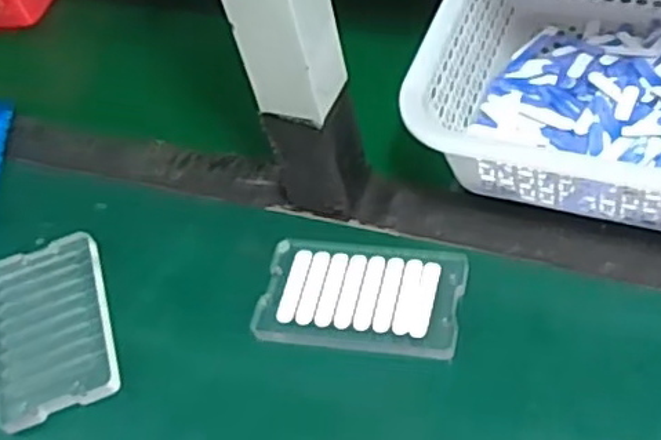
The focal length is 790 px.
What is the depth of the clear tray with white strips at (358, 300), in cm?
48.1
